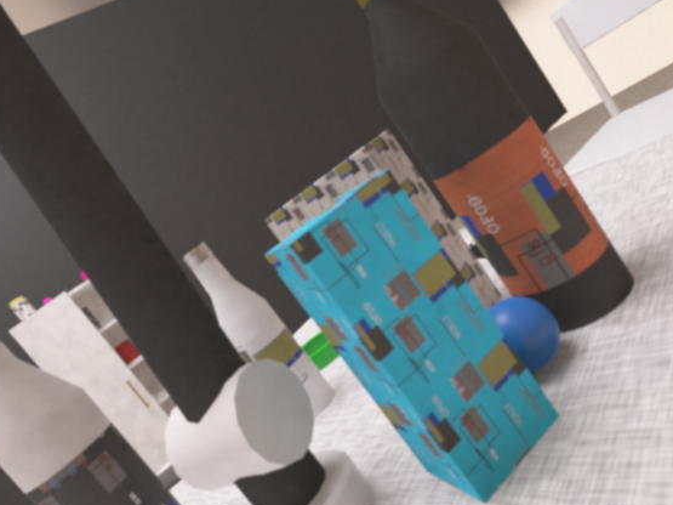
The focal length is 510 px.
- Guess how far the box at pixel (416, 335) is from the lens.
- 0.295 m
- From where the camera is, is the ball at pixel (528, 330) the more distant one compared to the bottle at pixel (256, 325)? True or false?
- False
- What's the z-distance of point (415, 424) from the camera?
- 0.308 m
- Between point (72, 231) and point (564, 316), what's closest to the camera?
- Point (72, 231)
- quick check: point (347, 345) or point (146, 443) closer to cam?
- Point (347, 345)
